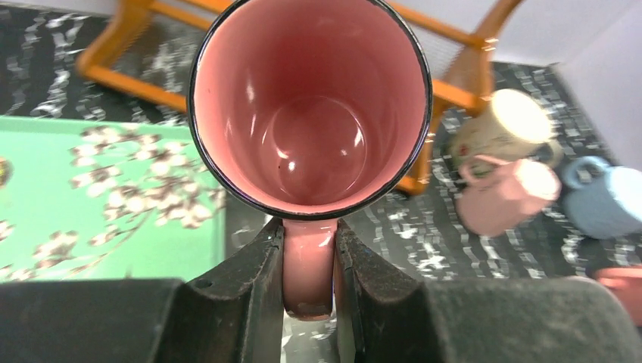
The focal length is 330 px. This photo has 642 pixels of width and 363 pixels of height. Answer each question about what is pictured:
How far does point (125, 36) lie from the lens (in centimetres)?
47.5

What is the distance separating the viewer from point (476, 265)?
460 mm

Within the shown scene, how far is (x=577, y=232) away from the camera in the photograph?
0.540m

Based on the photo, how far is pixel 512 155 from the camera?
1.546 feet

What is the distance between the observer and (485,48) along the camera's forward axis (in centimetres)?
40.4

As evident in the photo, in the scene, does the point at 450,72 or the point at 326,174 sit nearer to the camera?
the point at 326,174

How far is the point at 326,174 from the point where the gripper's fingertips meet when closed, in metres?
0.025

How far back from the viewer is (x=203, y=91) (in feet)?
0.386

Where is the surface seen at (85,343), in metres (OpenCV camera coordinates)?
(-0.021, 0.015, 0.030)

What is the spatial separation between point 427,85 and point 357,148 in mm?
50

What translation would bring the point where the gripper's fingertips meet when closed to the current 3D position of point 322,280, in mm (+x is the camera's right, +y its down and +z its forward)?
(5, 17, -29)

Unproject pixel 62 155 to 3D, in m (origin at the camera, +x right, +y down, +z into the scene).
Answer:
(-0.300, -0.035, 0.384)

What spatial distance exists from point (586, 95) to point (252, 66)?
0.909 metres

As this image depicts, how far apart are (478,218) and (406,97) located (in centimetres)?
40.9

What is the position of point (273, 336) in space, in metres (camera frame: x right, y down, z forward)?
(-0.012, 0.044, 0.094)

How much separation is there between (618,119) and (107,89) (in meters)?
0.959

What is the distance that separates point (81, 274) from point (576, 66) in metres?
1.035

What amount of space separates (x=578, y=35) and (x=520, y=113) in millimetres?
446

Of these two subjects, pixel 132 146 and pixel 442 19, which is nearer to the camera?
pixel 132 146

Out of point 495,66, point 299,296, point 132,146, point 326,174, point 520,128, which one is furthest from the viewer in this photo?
point 495,66

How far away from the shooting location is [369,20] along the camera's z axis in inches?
4.79

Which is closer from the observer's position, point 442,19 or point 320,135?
point 320,135

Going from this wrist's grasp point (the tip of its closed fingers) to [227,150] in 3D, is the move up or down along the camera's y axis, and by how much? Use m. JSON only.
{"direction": "up", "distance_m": 0.031}

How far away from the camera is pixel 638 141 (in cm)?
65.1

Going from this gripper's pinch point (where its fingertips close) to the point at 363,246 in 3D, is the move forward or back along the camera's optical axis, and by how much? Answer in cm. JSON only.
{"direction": "back", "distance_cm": 4.5}

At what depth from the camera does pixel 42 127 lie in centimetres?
38.9

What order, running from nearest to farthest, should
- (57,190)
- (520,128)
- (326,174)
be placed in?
(326,174)
(57,190)
(520,128)
